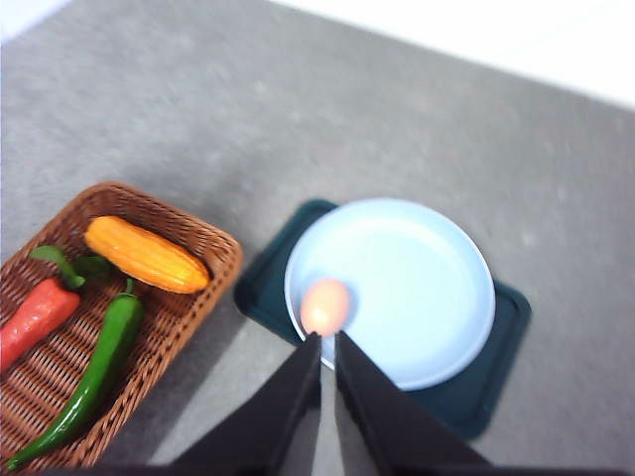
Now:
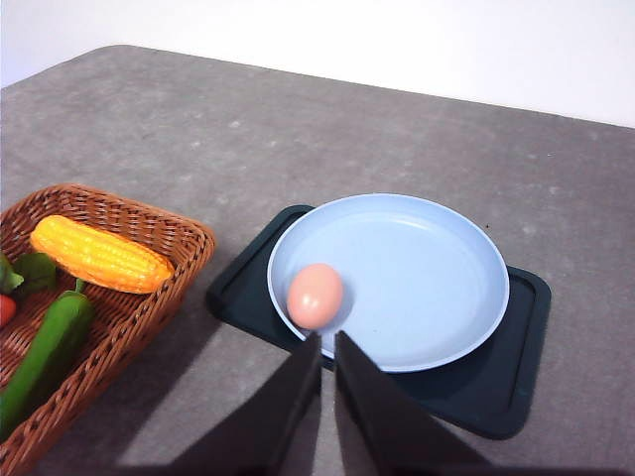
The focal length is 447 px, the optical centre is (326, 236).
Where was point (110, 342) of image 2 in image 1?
[160, 354]
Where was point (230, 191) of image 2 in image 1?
[255, 176]
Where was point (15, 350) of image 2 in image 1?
[82, 335]
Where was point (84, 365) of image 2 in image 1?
[142, 372]
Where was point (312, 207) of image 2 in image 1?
[329, 204]
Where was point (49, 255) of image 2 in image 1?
[102, 255]
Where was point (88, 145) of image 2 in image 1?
[121, 108]
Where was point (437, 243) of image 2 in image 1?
[438, 254]
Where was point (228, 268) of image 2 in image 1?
[253, 265]
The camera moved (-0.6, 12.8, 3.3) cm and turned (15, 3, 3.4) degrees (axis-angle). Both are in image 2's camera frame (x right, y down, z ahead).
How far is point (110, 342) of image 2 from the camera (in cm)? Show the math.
Match in image 1: (160, 354)
Lens distortion: small
Corrected for the turn = (160, 354) rotated by (-15, -3, -3.4) degrees = (123, 509)
Parallax in y = 509 - 342 = 167 px
Pixels from centre = 509 - 236 = 273 px
Depth = (focal length * move down - pixels from centre * move ahead) / parallax = (447 * 12.8 - 273 * 3.3) / 167 = (5721.6 - 900.9) / 167 = 4820.7 / 167 = 28.9 cm
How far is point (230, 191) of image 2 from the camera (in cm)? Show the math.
Match in image 1: (255, 176)
Lens distortion: small
Corrected for the turn = (255, 176) rotated by (-15, -3, -3.4) degrees = (231, 299)
Parallax in y = 299 - 191 = 108 px
Pixels from centre = 299 - 236 = 63 px
Depth = (focal length * move down - pixels from centre * move ahead) / parallax = (447 * 12.8 - 63 * 3.3) / 108 = (5721.6 - 207.9) / 108 = 5513.7 / 108 = 51.1 cm
